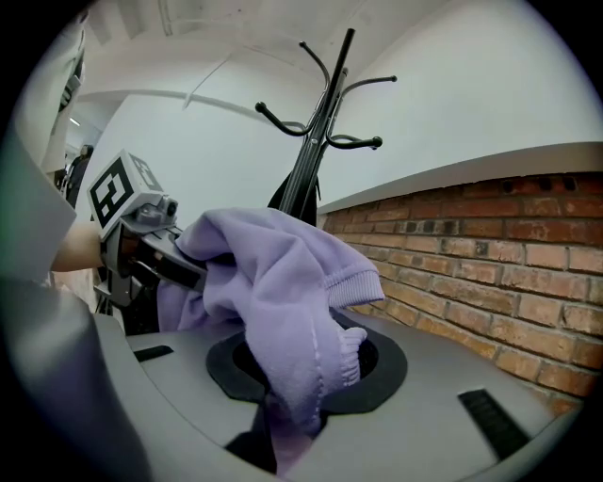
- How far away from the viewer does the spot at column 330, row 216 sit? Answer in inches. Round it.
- 41 in
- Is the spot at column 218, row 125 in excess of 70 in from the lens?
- no
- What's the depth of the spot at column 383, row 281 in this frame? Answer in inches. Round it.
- 19 in
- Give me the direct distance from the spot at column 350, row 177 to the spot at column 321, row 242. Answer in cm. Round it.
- 64 cm
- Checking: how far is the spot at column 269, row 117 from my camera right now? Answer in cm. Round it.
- 22 cm
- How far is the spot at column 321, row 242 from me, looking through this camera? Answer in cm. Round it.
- 11 cm
